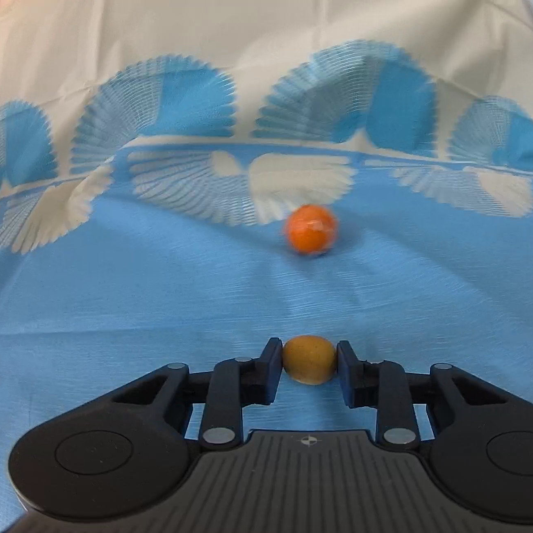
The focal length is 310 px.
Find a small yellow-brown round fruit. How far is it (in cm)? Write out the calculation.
Position in the image: (307, 356)
Opposite edges: (309, 335), (309, 384)
Apparent size = 384 − 335 = 49 px
Physical size ≈ 2.1 cm
Depth = focal length × physical size ÷ apparent size = 310 × 2.1 ÷ 49 = 13.3 cm
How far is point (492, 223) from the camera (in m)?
0.276
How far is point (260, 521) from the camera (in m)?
0.035
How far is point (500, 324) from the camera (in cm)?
16.4
